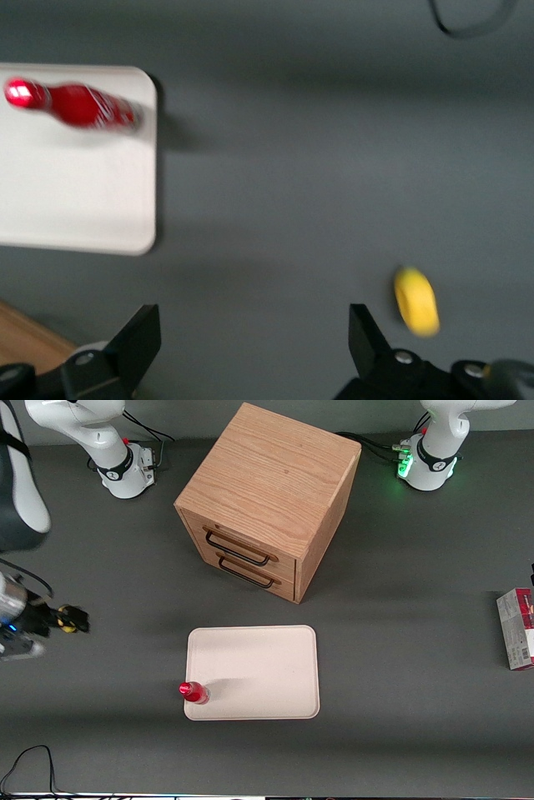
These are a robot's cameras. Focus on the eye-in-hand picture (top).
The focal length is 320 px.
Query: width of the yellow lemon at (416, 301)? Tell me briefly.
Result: Roughly 1.9 inches.
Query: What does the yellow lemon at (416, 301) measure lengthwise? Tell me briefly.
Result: Best guess, 3.6 inches.
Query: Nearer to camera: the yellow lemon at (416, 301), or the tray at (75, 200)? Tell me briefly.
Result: Pretty sure it's the yellow lemon.
